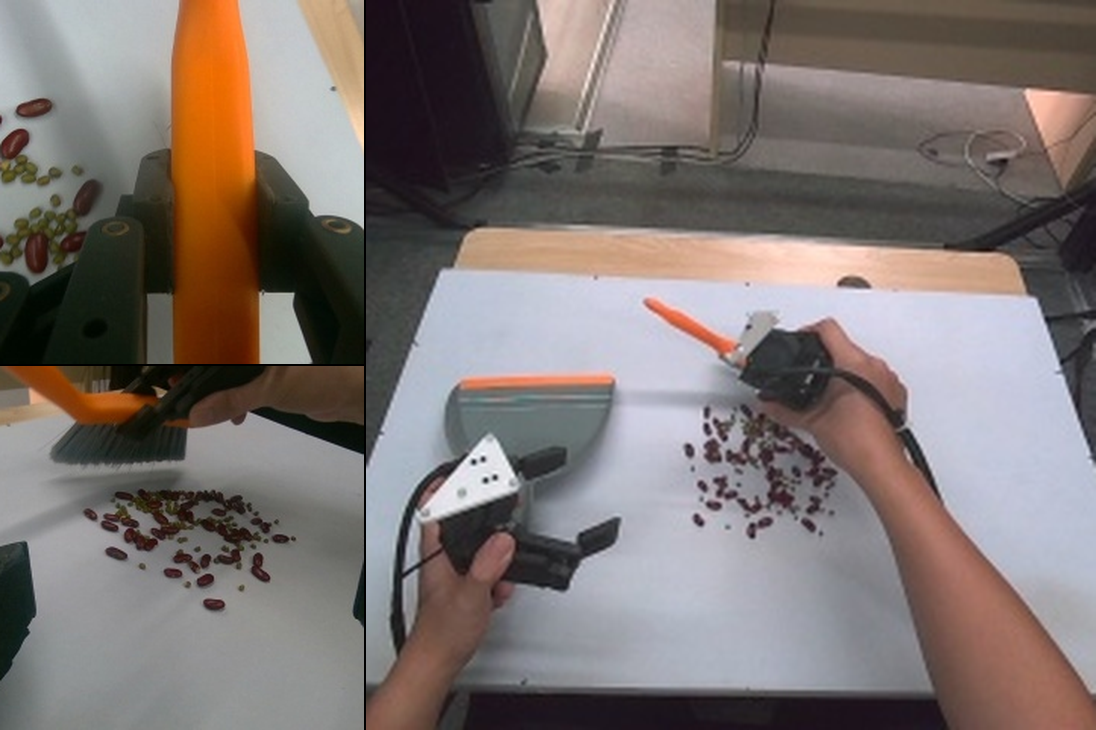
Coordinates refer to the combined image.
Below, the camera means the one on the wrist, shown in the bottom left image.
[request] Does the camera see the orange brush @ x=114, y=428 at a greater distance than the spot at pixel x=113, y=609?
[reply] yes
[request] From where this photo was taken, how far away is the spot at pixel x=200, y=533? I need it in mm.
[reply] Close to 296mm.
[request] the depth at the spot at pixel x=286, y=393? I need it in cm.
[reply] The camera is 25.5cm from the spot at pixel x=286, y=393.
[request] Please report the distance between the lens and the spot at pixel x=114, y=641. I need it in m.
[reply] 0.194m from the camera.
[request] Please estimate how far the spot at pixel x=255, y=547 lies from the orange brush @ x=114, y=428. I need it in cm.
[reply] roughly 16.1cm
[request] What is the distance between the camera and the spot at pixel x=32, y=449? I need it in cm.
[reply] It's roughly 35.6cm from the lens.
